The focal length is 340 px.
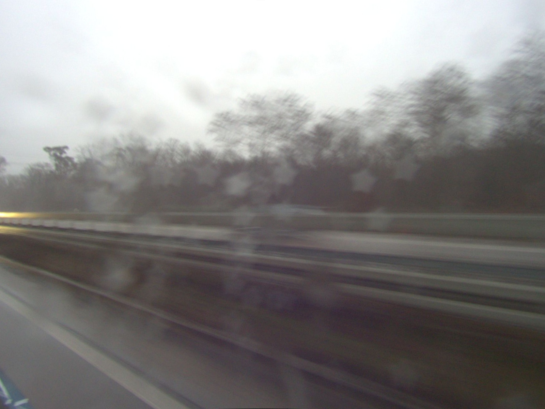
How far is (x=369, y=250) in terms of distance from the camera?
3.92 metres

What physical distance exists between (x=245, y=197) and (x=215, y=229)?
0.75 meters

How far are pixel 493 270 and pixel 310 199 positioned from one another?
1942 mm

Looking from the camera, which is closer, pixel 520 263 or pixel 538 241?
pixel 538 241

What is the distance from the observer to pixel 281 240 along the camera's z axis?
4393 millimetres

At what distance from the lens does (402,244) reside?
3550 millimetres

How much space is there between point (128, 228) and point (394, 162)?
32.6 meters

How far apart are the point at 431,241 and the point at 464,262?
1.27 ft

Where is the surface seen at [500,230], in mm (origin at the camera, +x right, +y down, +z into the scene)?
(1912, 214, 2908)

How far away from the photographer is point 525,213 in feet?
9.24

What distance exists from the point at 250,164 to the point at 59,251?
38091mm

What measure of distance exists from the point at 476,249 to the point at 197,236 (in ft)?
14.0

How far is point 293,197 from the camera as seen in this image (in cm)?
435

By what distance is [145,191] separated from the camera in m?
63.4

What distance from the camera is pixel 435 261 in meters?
3.79

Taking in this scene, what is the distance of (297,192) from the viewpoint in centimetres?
425

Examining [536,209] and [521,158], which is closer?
[536,209]

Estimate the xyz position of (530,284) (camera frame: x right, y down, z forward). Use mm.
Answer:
(1955, 587, 2639)

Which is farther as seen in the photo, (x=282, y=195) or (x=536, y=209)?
(x=282, y=195)

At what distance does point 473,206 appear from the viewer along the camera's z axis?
3.07m

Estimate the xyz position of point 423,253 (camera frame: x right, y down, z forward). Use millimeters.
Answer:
(1666, 522, 3801)

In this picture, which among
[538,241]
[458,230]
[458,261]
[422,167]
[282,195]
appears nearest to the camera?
[538,241]

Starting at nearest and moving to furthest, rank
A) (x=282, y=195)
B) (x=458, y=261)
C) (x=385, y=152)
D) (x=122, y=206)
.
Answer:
1. (x=458, y=261)
2. (x=282, y=195)
3. (x=385, y=152)
4. (x=122, y=206)
